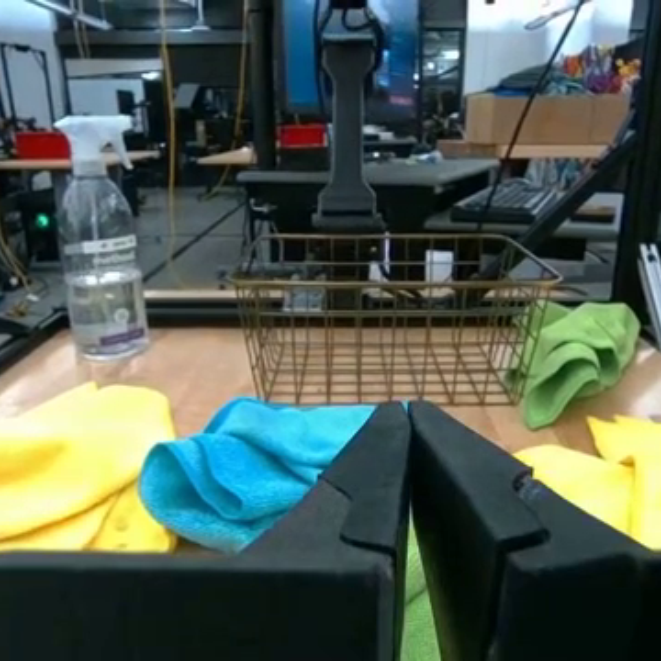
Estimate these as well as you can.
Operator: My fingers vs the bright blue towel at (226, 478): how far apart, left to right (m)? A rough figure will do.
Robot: Estimate: 0.09 m to the left.
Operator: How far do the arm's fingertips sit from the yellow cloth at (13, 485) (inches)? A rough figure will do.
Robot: It measures 14 in.
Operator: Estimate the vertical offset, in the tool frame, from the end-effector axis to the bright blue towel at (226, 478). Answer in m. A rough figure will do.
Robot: You'd move 0.15 m down.
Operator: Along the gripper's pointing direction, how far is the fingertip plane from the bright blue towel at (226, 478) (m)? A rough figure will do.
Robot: About 0.21 m.
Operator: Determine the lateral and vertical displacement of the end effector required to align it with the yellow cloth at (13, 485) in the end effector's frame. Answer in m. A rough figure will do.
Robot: Move the gripper 0.23 m to the left and 0.17 m down.
